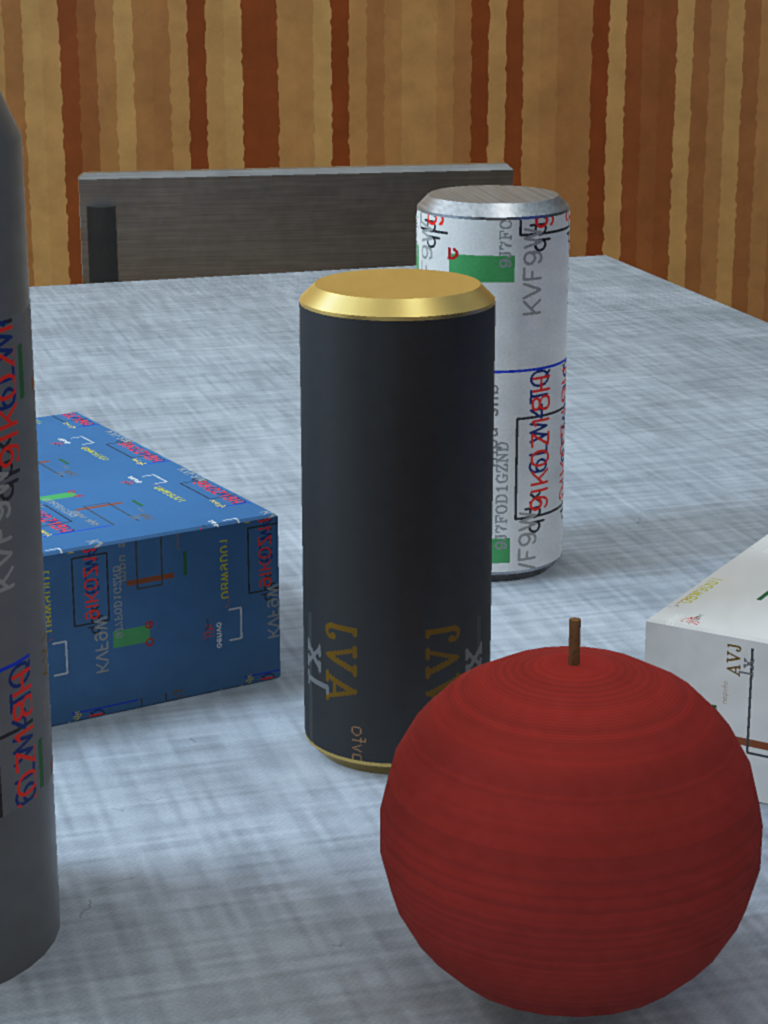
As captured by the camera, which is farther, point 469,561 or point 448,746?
point 469,561

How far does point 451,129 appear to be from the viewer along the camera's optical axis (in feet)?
12.389

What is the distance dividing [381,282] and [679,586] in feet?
0.722

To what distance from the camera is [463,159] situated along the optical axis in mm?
3795

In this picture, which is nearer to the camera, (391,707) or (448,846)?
(448,846)

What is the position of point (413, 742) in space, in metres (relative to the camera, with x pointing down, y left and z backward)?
(0.050, -0.006, -0.455)

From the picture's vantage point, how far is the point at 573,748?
432mm

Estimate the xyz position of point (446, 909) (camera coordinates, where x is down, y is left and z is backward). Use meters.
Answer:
(0.082, -0.013, -0.438)

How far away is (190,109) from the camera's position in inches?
145.34

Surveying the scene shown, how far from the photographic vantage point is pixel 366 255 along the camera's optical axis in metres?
2.068

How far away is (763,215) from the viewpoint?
391.6 centimetres

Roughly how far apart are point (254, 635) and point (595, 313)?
1.984 ft

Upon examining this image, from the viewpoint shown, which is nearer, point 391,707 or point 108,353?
point 391,707

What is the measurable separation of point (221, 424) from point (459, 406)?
0.418m

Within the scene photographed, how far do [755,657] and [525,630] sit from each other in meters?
0.152

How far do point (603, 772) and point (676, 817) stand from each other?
0.058 ft

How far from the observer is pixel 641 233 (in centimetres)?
388.8

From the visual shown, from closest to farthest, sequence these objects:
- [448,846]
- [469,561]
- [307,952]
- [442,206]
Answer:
[448,846], [307,952], [469,561], [442,206]

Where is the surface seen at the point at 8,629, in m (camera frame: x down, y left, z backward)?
(0.026, 0.082, -0.461)

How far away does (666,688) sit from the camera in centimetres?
45.2

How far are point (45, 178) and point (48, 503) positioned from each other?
3121mm

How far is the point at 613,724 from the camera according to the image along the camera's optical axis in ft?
1.431

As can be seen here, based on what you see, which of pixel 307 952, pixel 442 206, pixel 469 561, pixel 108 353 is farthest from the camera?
pixel 108 353
